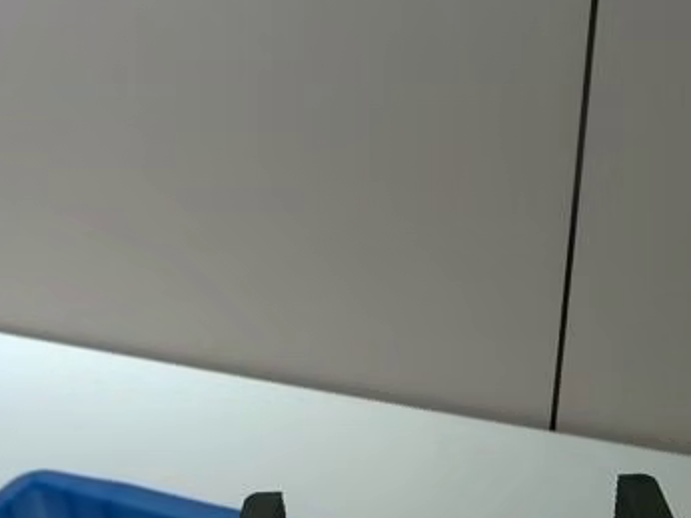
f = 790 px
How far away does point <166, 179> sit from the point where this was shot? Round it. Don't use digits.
Sixty-one centimetres.

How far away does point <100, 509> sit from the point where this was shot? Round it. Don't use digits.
Thirty-nine centimetres.

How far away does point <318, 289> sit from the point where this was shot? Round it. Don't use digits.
Fifty-nine centimetres.

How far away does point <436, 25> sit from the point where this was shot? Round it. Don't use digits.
Forty-nine centimetres.

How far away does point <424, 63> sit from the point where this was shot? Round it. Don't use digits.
Fifty centimetres.

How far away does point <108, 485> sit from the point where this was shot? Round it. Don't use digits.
Forty centimetres.

